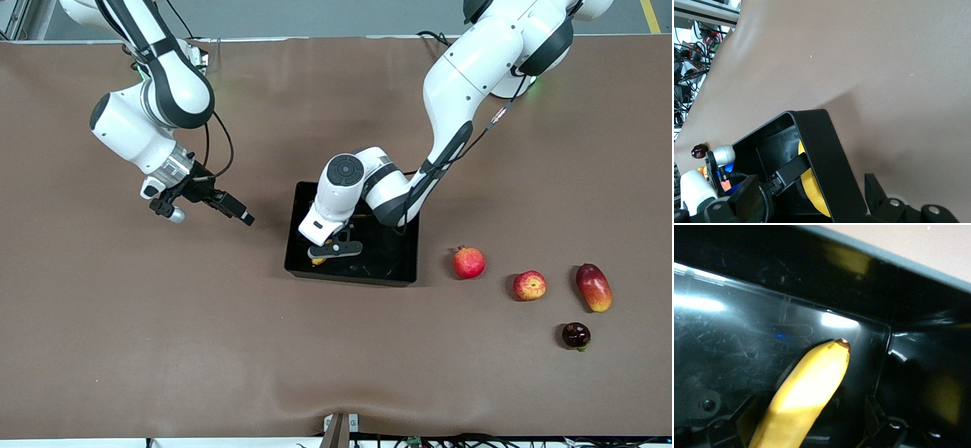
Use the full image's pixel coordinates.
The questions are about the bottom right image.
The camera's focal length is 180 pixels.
(1) Would the jaws have to travel up or down in the wrist-cam image to be aimed directly at the yellow banana at (808, 397)? Format: JSON
Solution: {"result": "up"}
(2) Can you tell how far the yellow banana at (808, 397) is from the camera, in mm? Format: JSON
Solution: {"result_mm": 129}
